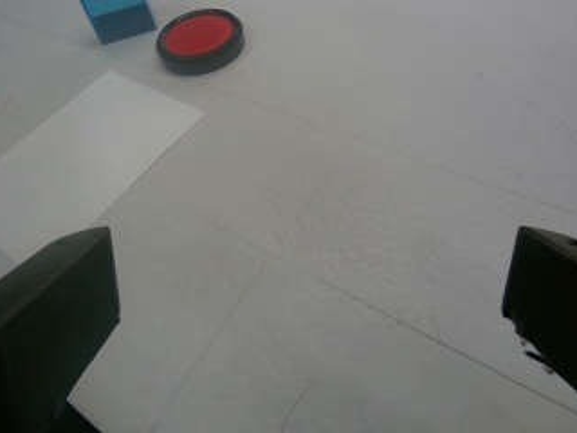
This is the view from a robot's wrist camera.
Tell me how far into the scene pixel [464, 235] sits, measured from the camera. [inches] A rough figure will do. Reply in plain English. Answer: 8 in or so.
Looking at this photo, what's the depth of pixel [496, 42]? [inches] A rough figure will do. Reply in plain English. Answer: Somewhere near 11 in.
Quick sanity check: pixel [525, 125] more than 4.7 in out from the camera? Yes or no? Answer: yes
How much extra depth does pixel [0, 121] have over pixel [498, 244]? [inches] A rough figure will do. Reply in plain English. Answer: My estimate is 4 in.
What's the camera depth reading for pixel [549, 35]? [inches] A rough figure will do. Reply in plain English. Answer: Estimated at 11 in.
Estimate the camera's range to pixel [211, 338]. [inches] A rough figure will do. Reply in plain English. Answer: Looks like 7 in.
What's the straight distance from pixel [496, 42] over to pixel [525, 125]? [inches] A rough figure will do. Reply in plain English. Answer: Around 3 in, point to point.
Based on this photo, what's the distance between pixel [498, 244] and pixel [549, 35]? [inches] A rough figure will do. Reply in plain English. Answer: About 7 in, straight-line.
